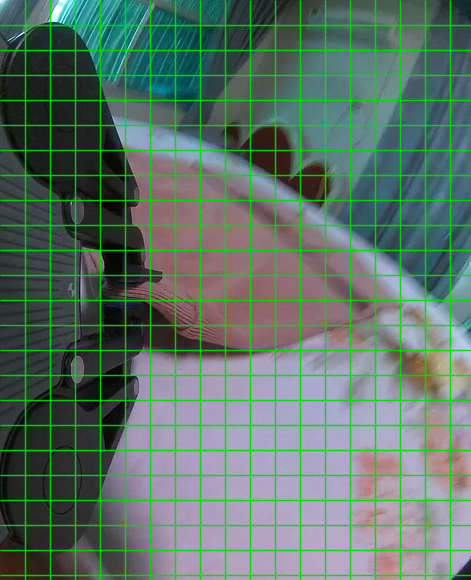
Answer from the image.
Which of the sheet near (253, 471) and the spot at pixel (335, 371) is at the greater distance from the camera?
the spot at pixel (335, 371)
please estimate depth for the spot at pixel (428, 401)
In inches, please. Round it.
9 in
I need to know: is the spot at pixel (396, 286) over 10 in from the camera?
yes
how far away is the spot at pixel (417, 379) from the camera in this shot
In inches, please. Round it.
11 in
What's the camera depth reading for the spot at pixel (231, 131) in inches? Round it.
94 in
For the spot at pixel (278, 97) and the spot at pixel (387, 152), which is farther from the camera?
the spot at pixel (278, 97)
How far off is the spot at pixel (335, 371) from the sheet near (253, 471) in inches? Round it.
5 in
